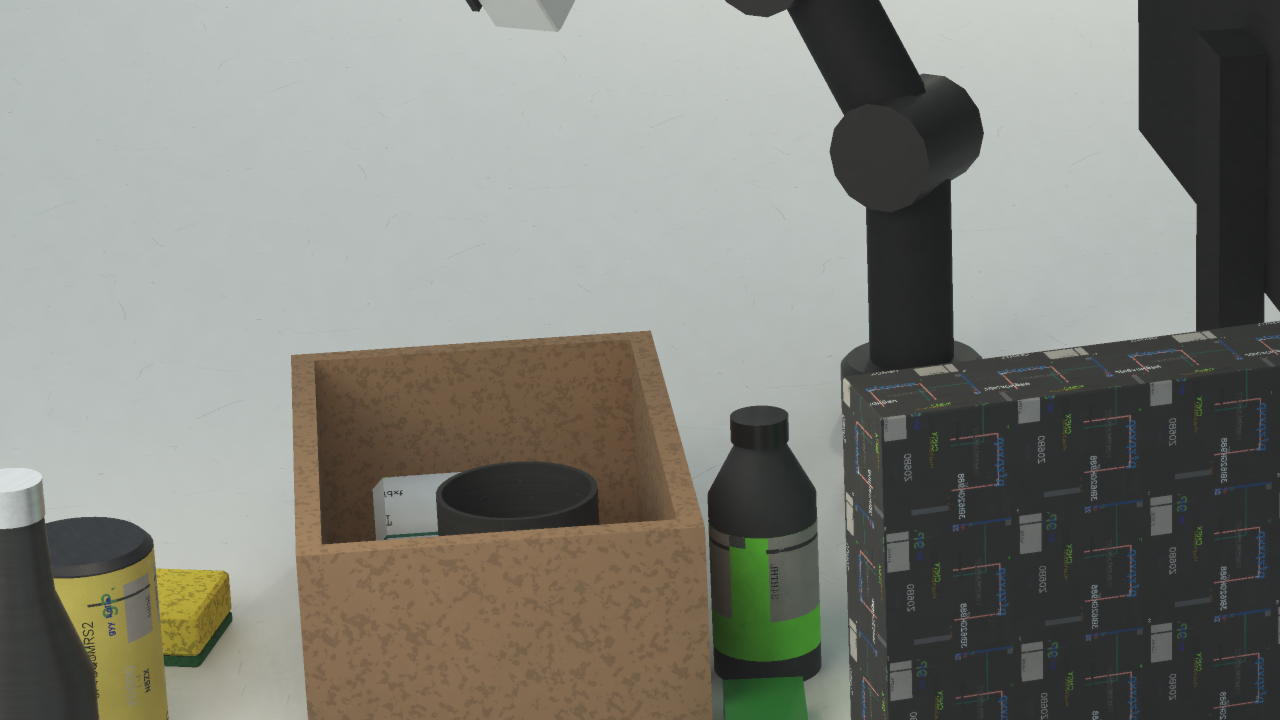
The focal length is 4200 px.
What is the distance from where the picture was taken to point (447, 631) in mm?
2060

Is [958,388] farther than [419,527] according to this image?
No

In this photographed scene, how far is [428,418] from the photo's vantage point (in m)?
2.328

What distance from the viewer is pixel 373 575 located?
2.047 m

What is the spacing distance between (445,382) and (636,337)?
0.356 feet

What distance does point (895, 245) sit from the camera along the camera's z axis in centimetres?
248.3

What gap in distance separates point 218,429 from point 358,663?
52.8cm

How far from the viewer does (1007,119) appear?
10.260ft

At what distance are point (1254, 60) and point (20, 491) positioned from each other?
74.8 centimetres

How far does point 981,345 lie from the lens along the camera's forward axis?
265.1cm

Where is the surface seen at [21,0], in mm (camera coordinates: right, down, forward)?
(-530, -308, 3596)

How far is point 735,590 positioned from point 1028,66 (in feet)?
3.914

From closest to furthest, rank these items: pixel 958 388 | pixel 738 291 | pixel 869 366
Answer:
1. pixel 958 388
2. pixel 869 366
3. pixel 738 291

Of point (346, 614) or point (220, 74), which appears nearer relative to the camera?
point (346, 614)

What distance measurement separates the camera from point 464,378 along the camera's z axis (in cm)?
232.2

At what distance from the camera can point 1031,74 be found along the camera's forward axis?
3.241 meters

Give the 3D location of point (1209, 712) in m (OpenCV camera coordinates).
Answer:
(0.243, 0.150, 1.790)

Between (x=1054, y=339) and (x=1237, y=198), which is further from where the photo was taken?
(x=1054, y=339)

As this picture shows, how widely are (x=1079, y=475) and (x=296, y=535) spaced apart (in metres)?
0.482

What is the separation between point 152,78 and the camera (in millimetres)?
3339

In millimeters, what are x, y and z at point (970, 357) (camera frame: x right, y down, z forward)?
(199, -2, 2526)

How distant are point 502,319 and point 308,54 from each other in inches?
27.87

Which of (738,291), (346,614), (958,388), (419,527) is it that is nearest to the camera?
(958,388)
